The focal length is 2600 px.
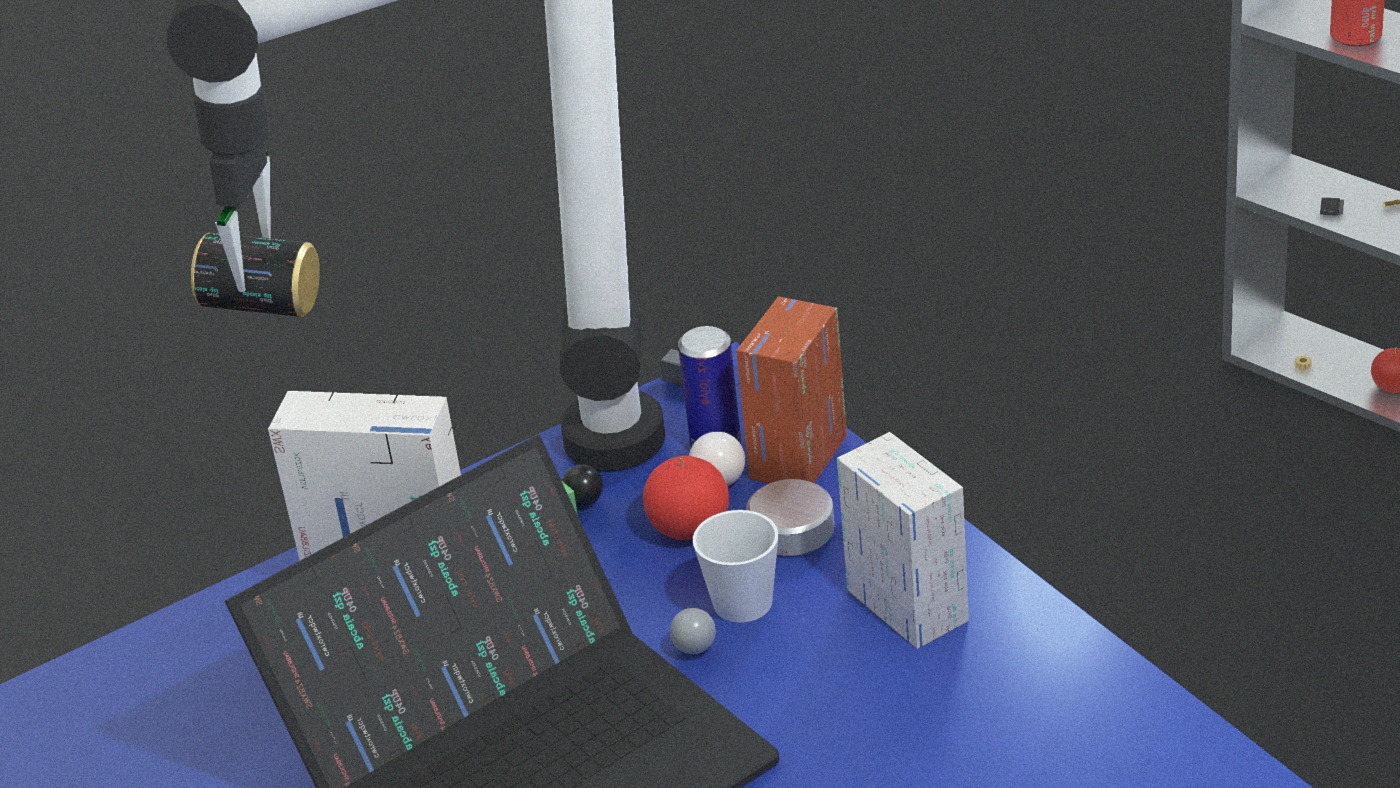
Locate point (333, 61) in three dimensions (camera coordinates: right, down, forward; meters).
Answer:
(-0.749, -0.680, 5.326)

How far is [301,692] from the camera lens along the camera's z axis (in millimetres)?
2291

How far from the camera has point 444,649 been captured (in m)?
2.357

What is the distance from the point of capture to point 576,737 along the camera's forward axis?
2.336 meters

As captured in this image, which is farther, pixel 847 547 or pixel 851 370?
pixel 851 370

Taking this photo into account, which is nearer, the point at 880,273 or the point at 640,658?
the point at 640,658

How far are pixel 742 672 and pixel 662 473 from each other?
235 millimetres

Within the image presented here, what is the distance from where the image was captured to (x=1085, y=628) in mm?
2408

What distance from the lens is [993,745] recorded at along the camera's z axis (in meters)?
2.297

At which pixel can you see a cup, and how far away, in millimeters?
(738, 563), 2404 millimeters

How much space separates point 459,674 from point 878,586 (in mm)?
396

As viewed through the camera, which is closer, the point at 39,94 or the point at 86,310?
the point at 86,310

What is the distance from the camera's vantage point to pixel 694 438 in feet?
8.730

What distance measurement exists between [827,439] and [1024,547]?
131.7 cm

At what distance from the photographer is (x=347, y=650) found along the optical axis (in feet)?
7.593

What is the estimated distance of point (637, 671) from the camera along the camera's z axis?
94.53 inches

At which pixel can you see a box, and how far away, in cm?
[792,391], 253.9 cm

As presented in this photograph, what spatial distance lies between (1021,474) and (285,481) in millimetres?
1782

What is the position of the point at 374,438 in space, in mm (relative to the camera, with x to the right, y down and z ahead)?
(-304, 41, 2429)
